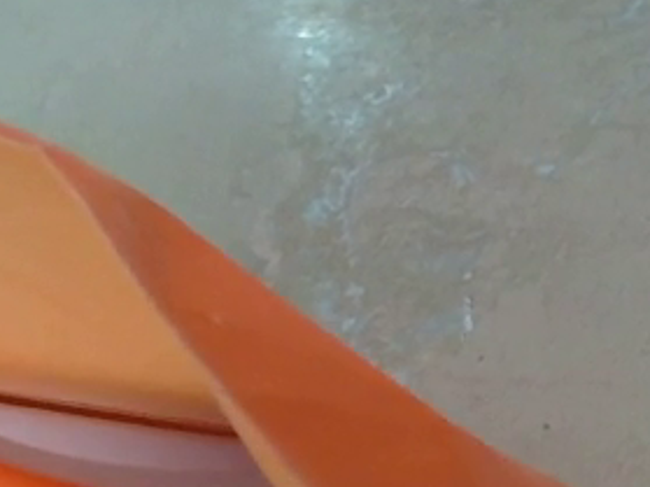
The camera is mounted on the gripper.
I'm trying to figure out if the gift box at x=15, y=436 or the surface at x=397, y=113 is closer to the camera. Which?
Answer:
Between the surface at x=397, y=113 and the gift box at x=15, y=436, the nearer to the camera turns out to be the gift box at x=15, y=436.
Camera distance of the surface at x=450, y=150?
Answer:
The depth of the surface at x=450, y=150 is 10.8 in.
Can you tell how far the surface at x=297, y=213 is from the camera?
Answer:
The distance between the camera and the surface at x=297, y=213 comes out to 11.7 in.
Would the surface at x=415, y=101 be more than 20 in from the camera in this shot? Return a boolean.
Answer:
false
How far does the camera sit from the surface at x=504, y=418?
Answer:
The distance between the lens and the surface at x=504, y=418 is 9.3 in.
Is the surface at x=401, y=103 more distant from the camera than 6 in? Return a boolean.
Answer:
true
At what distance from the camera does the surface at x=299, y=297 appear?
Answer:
Looking through the camera, the surface at x=299, y=297 is about 11.2 in away.
